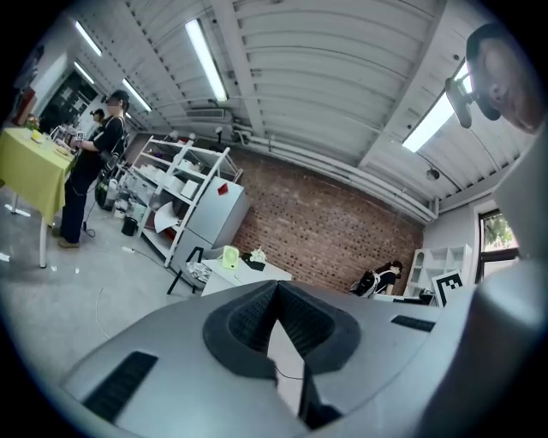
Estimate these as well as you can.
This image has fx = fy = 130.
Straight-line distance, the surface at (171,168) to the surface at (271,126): 7 feet.
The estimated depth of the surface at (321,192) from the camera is 7 feet.
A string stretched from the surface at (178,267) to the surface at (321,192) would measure 8 feet.
